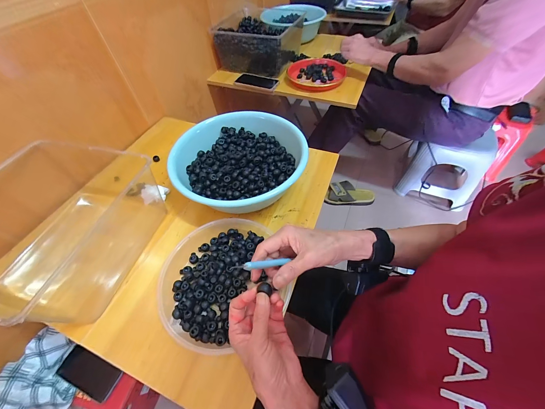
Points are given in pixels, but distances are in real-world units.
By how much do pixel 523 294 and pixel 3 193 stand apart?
80.3 cm

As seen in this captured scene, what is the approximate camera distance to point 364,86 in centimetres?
81.2

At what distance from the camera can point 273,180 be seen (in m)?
0.502

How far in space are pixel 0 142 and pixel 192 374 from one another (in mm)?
569

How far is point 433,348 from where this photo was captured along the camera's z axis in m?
0.204

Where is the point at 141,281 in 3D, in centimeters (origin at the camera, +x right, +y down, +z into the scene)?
(-25.5, 14.9, 44.8)

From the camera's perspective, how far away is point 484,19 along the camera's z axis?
569 millimetres

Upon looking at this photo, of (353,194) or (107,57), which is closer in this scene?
(107,57)

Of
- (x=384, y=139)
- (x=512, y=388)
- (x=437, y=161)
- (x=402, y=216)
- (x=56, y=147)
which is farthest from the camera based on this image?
(x=384, y=139)

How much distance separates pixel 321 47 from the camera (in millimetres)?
1026

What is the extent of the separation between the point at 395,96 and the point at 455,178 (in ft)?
2.199

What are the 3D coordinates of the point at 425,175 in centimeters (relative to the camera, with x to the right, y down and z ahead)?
(66.2, -12.5, 100.1)

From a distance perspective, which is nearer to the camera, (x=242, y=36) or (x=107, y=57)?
(x=107, y=57)

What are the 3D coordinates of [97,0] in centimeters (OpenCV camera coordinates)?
(-41.0, -47.8, 54.0)

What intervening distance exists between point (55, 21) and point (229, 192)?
0.476 m

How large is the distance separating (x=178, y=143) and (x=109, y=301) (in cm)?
33.5

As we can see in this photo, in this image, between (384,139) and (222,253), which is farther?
(384,139)

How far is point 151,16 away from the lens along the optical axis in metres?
0.647

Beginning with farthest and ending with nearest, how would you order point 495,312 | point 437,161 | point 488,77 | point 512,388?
point 437,161 → point 488,77 → point 495,312 → point 512,388

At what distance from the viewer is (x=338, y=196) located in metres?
1.078

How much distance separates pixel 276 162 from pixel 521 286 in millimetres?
435

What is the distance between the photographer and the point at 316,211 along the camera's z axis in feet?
1.698

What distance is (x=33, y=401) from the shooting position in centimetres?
54.0
